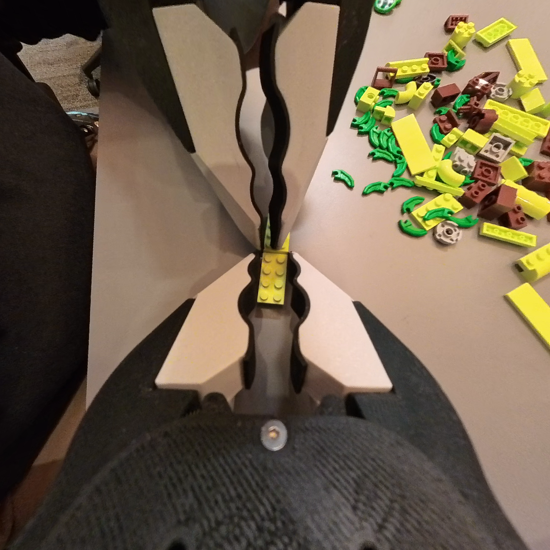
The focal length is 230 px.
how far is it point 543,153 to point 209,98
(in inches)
approximately 9.5 in
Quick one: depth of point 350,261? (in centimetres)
approximately 15.5 cm
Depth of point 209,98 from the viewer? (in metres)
approximately 0.087 m
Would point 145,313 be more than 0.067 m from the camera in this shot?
yes
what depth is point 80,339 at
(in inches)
approximately 5.9 in
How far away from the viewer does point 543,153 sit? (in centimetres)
approximately 17.2 cm
